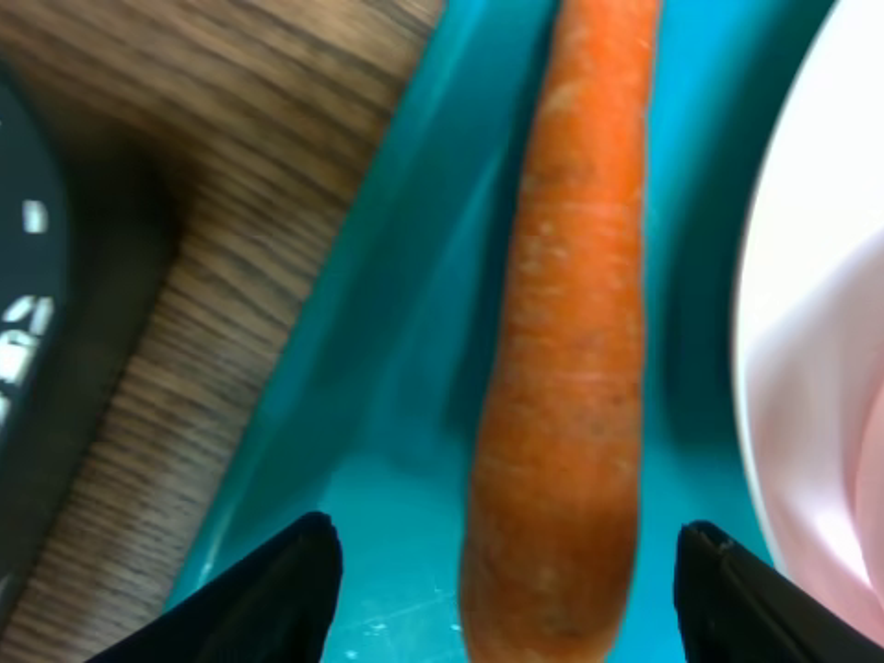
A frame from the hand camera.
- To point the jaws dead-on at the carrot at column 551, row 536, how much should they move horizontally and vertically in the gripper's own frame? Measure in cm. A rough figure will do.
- right 1 centimeter / up 1 centimeter
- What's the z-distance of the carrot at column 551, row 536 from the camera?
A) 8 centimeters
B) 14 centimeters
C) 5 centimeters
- A
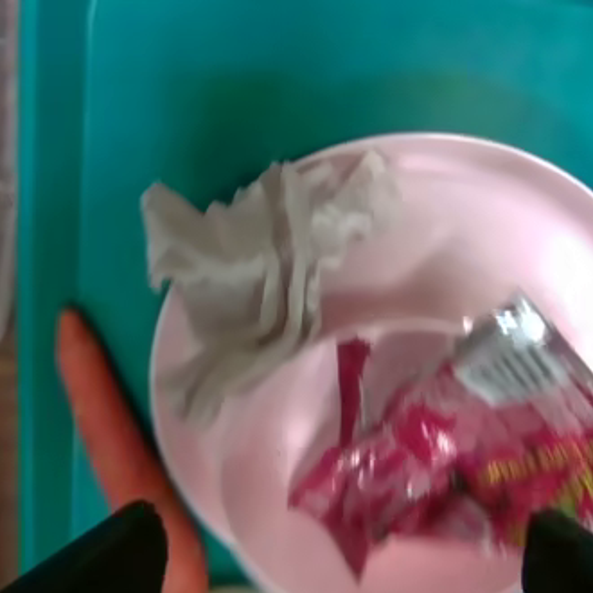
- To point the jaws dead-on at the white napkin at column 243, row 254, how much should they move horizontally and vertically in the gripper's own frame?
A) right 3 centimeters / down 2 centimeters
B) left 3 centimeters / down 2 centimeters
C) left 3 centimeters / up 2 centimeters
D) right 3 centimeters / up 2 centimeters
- C
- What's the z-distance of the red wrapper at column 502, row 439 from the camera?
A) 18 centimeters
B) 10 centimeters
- A
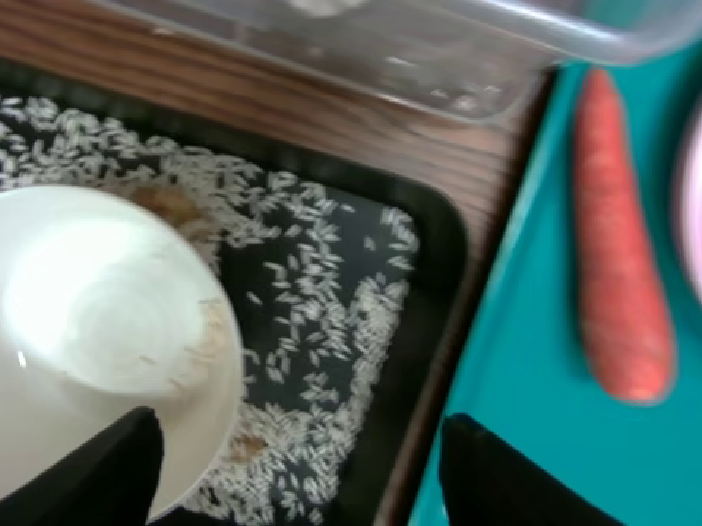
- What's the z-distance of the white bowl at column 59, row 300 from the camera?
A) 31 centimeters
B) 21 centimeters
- B
